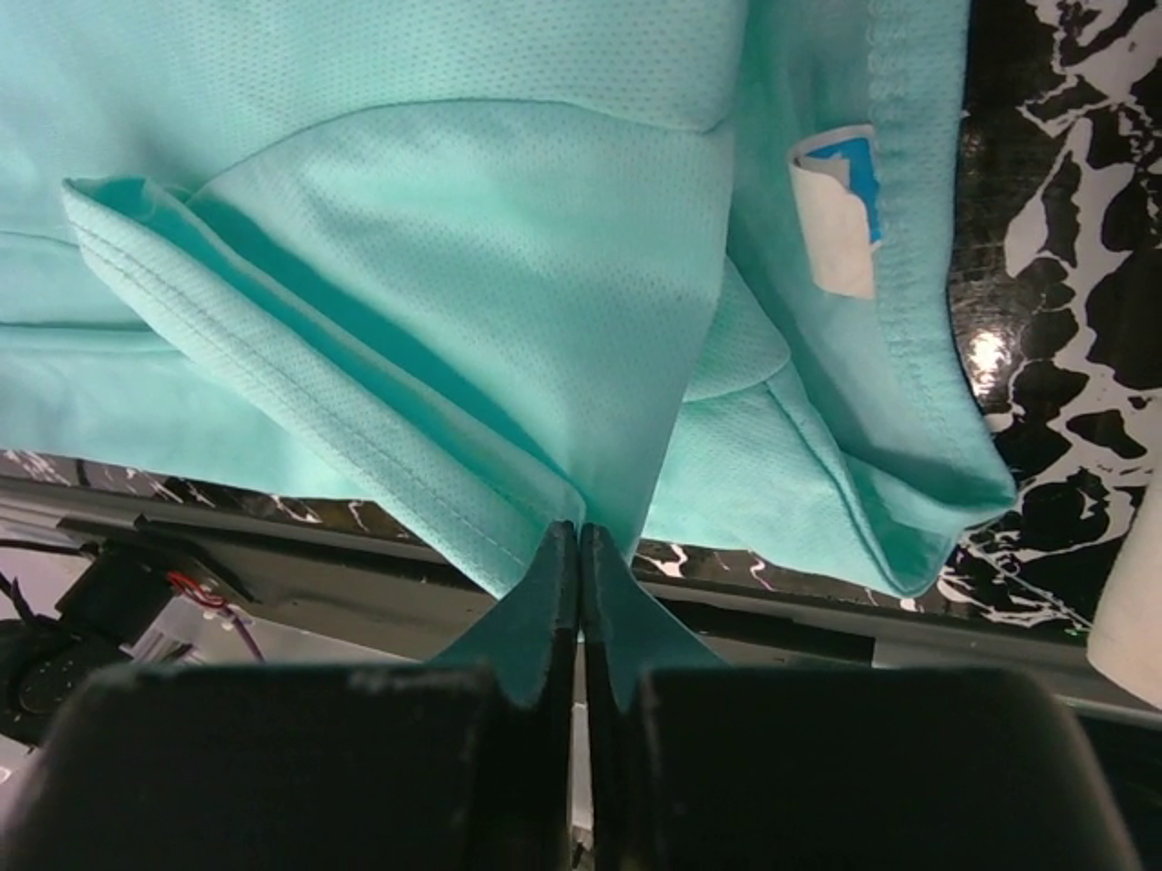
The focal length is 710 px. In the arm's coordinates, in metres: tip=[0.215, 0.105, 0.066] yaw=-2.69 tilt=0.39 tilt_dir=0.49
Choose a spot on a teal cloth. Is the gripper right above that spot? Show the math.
Teal cloth: at (396, 254)
Where the gripper would land: (596, 500)
Gap right in the image ≈ -0.058 m
Gap up in the image ≈ 0.032 m
Image right, in the arm's axes = (cos(yaw), sin(yaw)) = (cos(-2.69), sin(-2.69)) = (-0.900, -0.436)
Image up, in the arm's axes = (-sin(yaw), cos(yaw)) = (0.436, -0.900)
Move = gap right × image right + gap up × image up = -0.058 × (-0.900, -0.436) + 0.032 × (0.436, -0.900) = (0.066, -0.004) m
New position = tip + move = (0.215, 0.105) + (0.066, -0.004) = (0.281, 0.101) m
Distance to move = √(0.066² + (-0.004)²) = 0.066 m
Lined up (within 0.02 m)? 0.066 ≥ 0.02, so no
